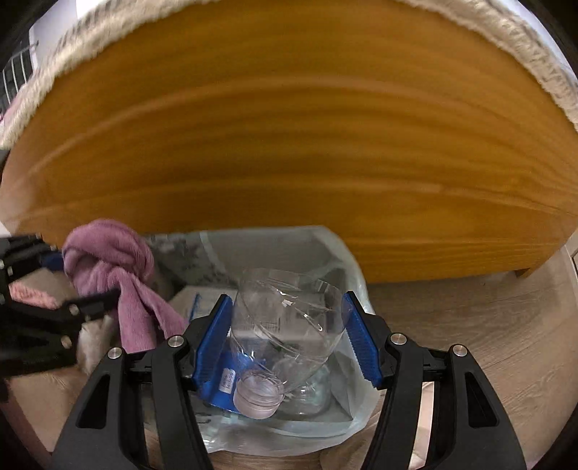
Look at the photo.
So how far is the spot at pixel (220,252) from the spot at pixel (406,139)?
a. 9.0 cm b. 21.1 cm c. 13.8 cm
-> b.
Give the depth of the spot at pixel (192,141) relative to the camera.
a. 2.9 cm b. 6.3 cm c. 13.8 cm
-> c.
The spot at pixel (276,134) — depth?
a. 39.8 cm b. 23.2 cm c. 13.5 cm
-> c.
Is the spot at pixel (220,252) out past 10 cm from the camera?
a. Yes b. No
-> a.
